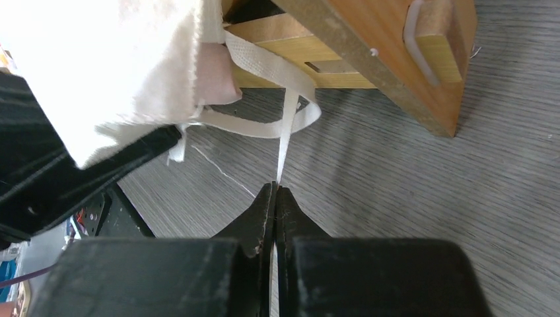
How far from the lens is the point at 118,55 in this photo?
0.085 m

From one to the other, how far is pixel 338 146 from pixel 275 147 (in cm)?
5.4

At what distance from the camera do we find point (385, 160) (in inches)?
6.60

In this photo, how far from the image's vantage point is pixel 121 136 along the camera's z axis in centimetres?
10.0

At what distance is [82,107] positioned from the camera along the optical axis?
95mm

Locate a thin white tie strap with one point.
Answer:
(285,139)

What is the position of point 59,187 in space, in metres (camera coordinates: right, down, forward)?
(-0.102, 0.013, 0.129)

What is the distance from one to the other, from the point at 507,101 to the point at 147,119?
0.158 m

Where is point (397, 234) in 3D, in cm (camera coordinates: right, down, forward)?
(6.4, 4.2, 15.9)

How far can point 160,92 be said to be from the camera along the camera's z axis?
0.088 metres

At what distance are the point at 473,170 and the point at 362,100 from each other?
75 mm

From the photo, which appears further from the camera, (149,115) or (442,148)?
(442,148)

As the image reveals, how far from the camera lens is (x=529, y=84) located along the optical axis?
131 mm

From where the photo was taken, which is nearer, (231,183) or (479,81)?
(479,81)

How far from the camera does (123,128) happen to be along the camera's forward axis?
9.8cm

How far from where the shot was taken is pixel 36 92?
0.323 feet

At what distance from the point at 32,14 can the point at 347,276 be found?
0.394 ft

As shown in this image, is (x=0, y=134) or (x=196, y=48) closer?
(x=196, y=48)
